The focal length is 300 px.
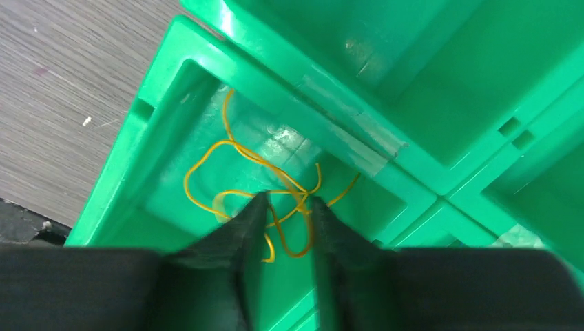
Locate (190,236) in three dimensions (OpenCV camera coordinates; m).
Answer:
(-0.081, 0.054, 0.232)

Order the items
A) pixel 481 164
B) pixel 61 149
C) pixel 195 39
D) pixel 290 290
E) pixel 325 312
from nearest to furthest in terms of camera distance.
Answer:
1. pixel 325 312
2. pixel 195 39
3. pixel 481 164
4. pixel 290 290
5. pixel 61 149

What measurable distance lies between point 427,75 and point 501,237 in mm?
89

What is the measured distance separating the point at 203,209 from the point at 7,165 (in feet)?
0.45

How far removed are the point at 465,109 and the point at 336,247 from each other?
8.7 cm

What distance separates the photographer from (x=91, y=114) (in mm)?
189

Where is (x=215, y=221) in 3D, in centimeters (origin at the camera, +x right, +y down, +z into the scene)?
(-6.1, 4.3, 22.9)

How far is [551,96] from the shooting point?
10.3cm

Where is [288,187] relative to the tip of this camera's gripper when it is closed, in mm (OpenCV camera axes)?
(-1, -1, 65)

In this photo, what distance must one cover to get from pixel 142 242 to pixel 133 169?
0.11 m

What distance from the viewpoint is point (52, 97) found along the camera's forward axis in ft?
0.60

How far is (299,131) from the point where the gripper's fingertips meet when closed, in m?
0.05

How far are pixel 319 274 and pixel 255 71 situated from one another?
0.07 metres

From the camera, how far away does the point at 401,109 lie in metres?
0.17

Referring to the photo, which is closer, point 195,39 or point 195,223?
point 195,39

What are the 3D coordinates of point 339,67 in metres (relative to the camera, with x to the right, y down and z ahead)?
(0.027, -0.057, 0.174)

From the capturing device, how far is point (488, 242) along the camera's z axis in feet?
0.45

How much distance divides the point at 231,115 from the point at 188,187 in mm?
66

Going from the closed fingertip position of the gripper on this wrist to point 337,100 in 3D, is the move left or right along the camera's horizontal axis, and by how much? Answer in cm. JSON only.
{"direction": "right", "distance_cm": 1.8}

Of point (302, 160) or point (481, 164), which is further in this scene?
point (302, 160)

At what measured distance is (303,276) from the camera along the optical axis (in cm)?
16.7

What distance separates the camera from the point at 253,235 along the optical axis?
3.82 inches

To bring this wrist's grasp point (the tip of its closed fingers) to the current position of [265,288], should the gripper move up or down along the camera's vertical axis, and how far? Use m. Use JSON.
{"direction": "down", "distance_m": 0.064}

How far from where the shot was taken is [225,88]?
18.1cm

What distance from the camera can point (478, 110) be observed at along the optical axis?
4.63 inches

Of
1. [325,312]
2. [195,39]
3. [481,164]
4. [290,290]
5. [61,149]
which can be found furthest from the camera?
[61,149]

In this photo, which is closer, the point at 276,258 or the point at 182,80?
the point at 182,80
